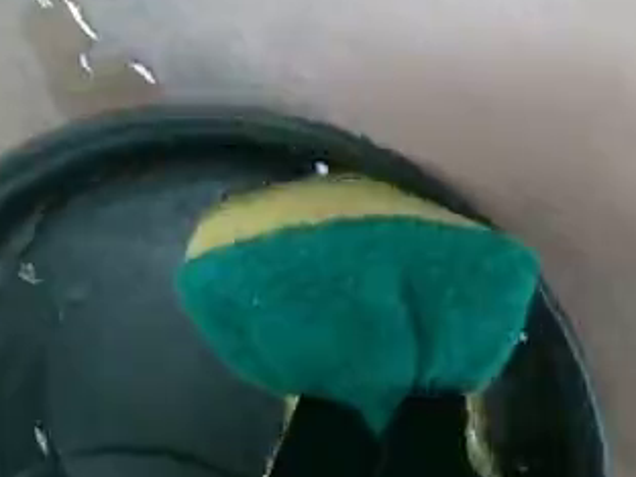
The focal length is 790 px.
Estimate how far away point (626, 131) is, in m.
0.17
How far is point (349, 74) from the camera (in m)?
0.17
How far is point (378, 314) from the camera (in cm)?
13.7
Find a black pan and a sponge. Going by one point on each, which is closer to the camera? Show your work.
Black pan: at (119, 345), depth ~ 18.7 cm
Sponge: at (361, 302), depth ~ 13.8 cm
Compare the depths: 13.8 < 18.7
Closer: sponge
